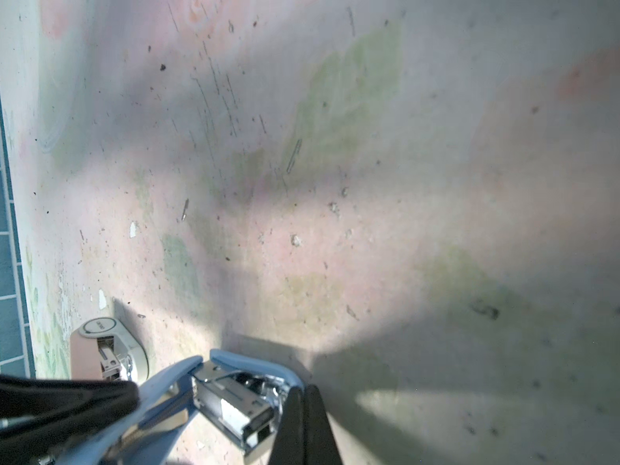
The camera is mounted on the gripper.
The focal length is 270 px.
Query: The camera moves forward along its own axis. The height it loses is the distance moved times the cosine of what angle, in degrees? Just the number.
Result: 36
